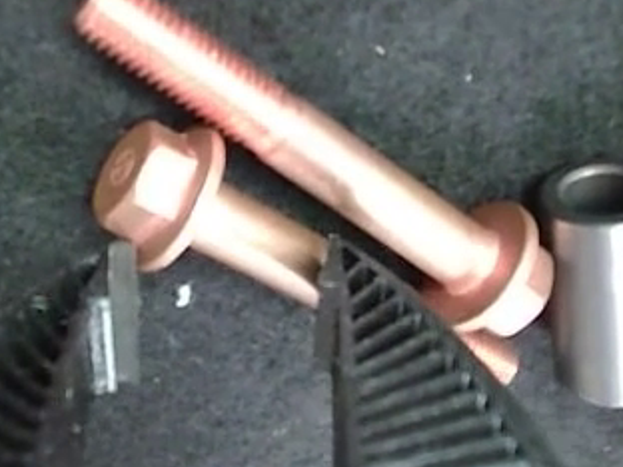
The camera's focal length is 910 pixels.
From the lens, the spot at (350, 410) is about 4.0 inches away.
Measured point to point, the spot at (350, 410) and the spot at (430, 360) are 0.4 inches apart.
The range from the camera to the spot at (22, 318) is 4.2 inches.
